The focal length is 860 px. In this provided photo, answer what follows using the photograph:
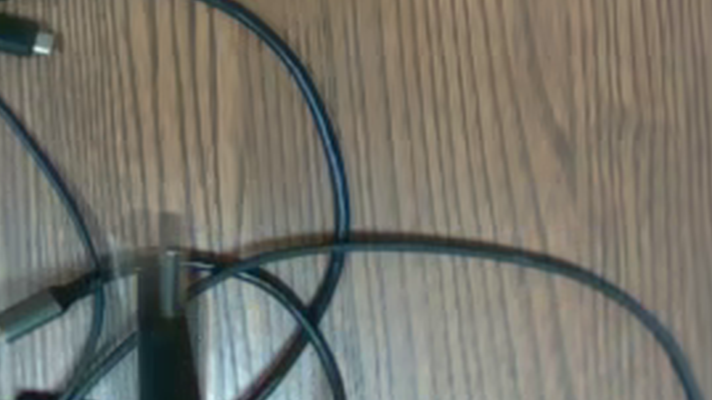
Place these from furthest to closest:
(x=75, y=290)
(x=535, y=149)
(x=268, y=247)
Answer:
(x=535, y=149) → (x=268, y=247) → (x=75, y=290)

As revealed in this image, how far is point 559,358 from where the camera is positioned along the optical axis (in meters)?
0.341

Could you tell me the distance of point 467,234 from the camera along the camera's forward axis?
0.330m

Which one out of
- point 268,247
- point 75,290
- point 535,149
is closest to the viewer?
point 75,290

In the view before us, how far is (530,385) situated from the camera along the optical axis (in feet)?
1.109

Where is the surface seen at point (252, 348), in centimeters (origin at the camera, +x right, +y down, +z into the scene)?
(-3.8, 5.3, 30.9)

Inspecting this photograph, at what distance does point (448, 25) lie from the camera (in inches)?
12.83

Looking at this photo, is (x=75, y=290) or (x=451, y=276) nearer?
(x=75, y=290)

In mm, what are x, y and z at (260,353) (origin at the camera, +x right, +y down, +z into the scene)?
(-35, 55, 310)

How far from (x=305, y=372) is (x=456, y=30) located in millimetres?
136

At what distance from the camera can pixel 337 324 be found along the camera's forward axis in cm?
31.7

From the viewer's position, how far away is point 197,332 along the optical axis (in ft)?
0.995

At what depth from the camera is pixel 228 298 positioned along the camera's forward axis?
30.6cm

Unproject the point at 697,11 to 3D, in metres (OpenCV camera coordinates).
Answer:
(0.124, -0.070, 0.352)

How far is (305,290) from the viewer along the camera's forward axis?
1.029 feet

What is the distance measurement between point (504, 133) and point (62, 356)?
180 millimetres

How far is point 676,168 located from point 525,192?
0.195 ft

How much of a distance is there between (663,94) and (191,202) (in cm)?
18.1

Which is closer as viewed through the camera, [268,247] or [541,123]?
[268,247]

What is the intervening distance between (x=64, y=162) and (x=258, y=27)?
0.273ft

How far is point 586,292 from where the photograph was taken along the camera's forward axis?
34.3 centimetres

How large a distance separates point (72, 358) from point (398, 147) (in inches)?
5.49
